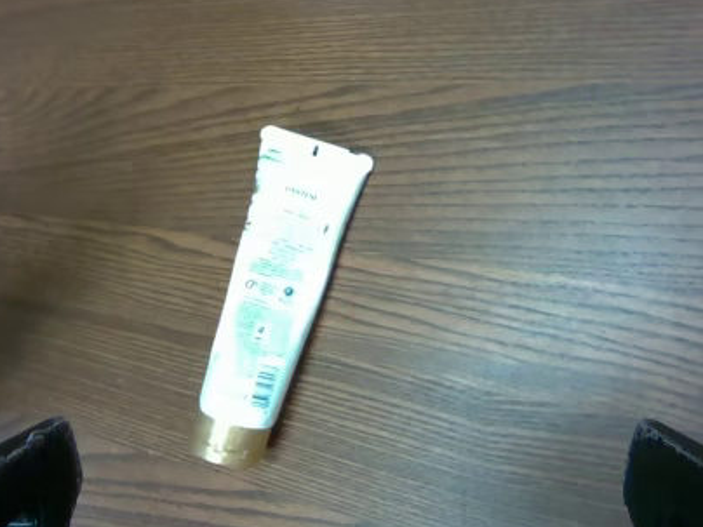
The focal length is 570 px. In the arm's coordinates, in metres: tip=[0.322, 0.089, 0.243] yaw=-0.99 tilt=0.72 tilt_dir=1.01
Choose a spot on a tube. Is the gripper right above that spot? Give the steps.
Tube: pixel (310, 178)
Spot straight below the gripper: (501, 390)
Offset right in the image ≈ -0.114 m
Offset up in the image ≈ 0.136 m
Image right, in the arm's axes = (cos(yaw), sin(yaw)) = (cos(-0.99), sin(-0.99)) = (0.549, -0.836)
Image up, in the arm's axes = (-sin(yaw), cos(yaw)) = (0.836, 0.549)
Move = offset right · image right + offset up · image up = -0.114 · (0.549, -0.836) + 0.136 · (0.836, 0.549) = (0.051, 0.170) m
New position = tip + move = (0.322, 0.089) + (0.051, 0.170) = (0.373, 0.259) m
Distance to move = √(0.051² + 0.170²) = 0.177 m
Lined up (within 0.02 m)? 0.177 ≥ 0.02, so no
